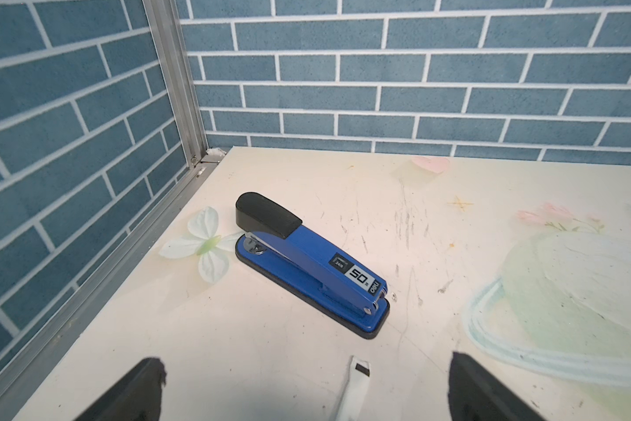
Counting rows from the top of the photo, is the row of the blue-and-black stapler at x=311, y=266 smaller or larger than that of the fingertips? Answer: smaller
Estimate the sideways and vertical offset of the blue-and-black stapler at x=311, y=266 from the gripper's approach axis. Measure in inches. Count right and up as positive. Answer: (+0.2, -2.6)
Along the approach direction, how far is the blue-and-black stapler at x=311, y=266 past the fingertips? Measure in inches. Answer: 4.8
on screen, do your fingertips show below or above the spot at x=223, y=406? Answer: above
